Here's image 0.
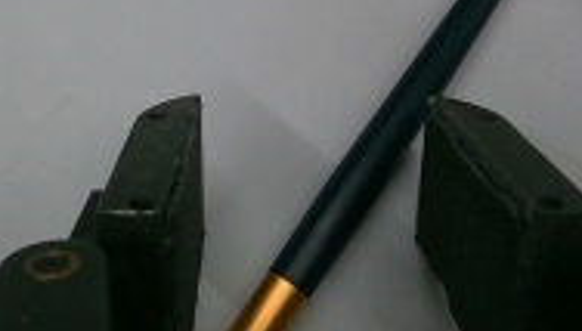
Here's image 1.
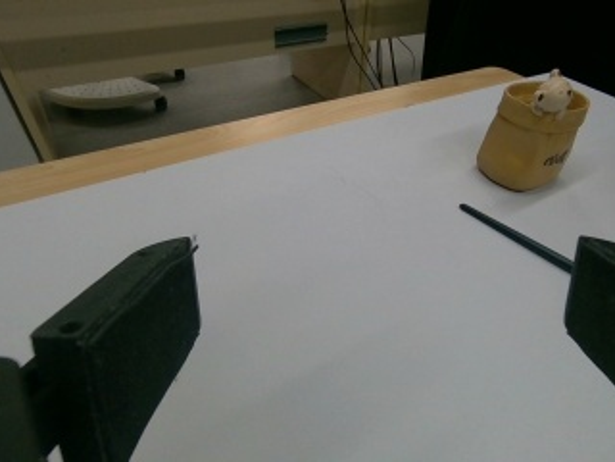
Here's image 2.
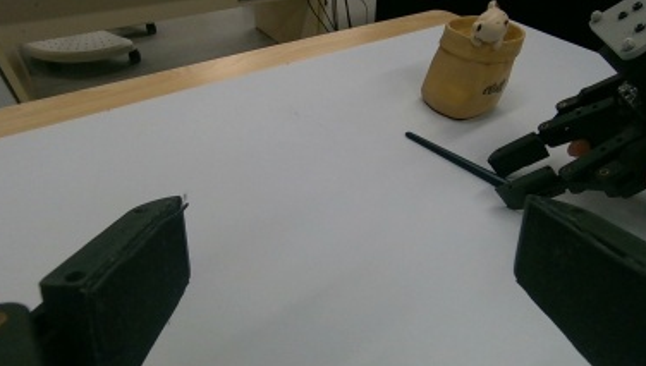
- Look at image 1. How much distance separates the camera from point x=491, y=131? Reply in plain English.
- In camera coordinates, point x=491, y=131 has a depth of 14.5 inches.
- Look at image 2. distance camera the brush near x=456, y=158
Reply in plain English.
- From where the picture was taken, the brush near x=456, y=158 is about 12.6 inches away.
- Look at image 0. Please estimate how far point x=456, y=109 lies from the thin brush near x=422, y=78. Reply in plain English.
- The distance of point x=456, y=109 from the thin brush near x=422, y=78 is about 1.1 inches.
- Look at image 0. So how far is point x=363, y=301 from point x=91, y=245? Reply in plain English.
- From point x=363, y=301 to point x=91, y=245 it is 2.0 inches.
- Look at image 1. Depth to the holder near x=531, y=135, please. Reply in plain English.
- The holder near x=531, y=135 is at a depth of 13.2 inches.
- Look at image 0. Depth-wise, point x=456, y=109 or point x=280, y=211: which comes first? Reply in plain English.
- In the depth comparison of point x=456, y=109 and point x=280, y=211, the closer one is point x=456, y=109.
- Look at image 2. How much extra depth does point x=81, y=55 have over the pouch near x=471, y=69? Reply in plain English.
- From the viewpoint, point x=81, y=55 is farther than the pouch near x=471, y=69 by approximately 47.7 inches.
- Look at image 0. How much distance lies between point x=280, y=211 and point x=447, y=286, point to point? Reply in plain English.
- distance from point x=280, y=211 to point x=447, y=286 is roughly 1.1 inches
